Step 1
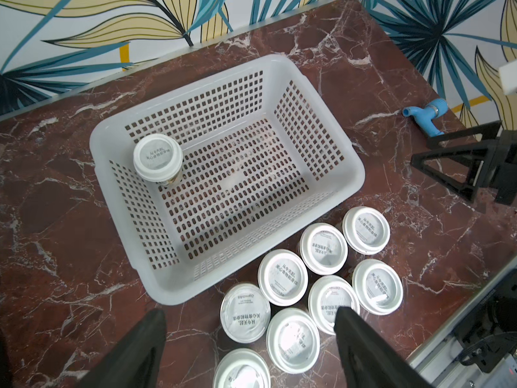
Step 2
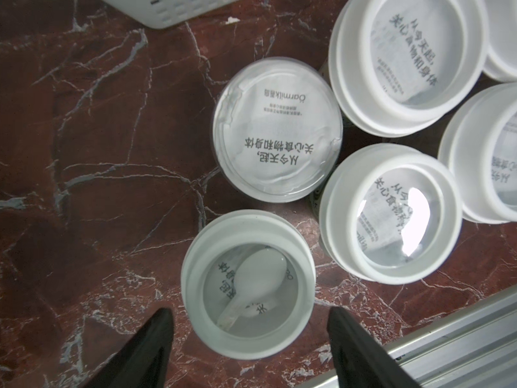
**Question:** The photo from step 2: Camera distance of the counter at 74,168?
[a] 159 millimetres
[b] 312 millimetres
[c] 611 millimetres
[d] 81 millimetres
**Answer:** a

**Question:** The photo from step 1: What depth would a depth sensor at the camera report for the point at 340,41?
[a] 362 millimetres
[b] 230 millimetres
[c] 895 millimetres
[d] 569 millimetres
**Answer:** d

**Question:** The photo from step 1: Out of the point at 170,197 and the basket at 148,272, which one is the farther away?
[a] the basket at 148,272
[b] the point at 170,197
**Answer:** b

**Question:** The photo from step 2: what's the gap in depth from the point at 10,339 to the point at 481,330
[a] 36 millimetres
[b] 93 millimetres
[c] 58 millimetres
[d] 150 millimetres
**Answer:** c

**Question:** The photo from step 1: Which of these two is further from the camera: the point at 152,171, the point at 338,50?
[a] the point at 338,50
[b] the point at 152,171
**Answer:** a

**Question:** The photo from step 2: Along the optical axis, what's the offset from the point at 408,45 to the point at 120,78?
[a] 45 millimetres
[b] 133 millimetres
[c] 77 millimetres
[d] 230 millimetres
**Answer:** a

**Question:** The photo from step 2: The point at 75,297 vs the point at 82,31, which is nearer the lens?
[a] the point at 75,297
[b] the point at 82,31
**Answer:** b

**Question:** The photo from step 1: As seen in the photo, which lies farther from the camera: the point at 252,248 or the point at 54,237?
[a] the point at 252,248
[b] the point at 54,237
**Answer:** b

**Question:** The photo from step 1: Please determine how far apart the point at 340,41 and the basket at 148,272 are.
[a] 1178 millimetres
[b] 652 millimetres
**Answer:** b

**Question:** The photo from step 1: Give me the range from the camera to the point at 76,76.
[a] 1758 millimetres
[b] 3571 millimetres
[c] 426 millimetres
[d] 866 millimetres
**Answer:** c

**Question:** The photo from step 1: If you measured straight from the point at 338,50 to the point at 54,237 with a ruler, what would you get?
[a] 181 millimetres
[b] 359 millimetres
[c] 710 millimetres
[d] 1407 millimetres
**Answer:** c

